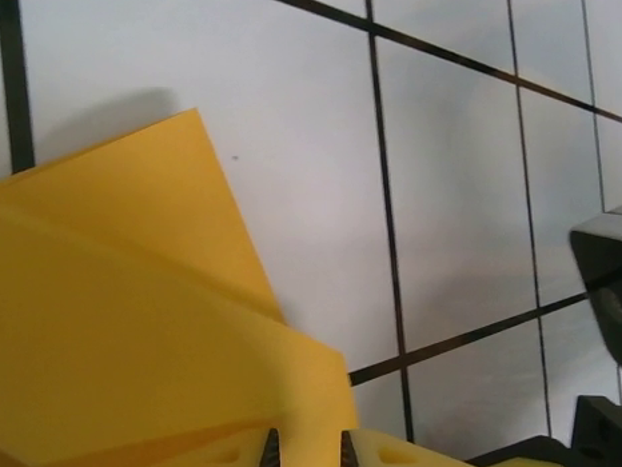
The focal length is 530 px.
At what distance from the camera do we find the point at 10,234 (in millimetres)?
80

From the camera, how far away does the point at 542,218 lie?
238 mm

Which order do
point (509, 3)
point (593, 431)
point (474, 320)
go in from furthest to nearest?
1. point (509, 3)
2. point (474, 320)
3. point (593, 431)

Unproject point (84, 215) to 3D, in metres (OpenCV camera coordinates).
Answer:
(-0.040, -0.003, 0.092)

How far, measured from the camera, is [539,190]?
0.24 metres

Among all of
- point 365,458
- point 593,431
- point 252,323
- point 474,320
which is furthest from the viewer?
point 474,320

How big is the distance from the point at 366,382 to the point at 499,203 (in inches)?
4.05

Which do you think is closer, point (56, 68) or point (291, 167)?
point (56, 68)

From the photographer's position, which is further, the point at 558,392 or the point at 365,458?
the point at 558,392

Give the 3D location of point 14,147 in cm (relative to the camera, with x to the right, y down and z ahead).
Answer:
(-5.0, -1.4, 8.7)

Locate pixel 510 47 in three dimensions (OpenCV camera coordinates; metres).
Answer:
(0.085, -0.079, 0.229)

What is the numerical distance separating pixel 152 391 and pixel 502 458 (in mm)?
101

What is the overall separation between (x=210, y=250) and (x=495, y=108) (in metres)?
0.15

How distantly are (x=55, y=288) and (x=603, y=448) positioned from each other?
150mm

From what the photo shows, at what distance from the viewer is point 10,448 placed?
0.08 meters

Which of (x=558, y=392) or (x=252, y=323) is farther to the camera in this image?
(x=558, y=392)

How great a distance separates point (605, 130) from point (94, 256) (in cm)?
31.3

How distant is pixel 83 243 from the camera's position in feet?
0.29

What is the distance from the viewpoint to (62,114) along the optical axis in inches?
3.69

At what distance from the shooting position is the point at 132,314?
92 millimetres

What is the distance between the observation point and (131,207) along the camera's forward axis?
9.8 cm

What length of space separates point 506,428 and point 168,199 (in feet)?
0.53

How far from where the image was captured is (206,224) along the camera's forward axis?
10.9 centimetres
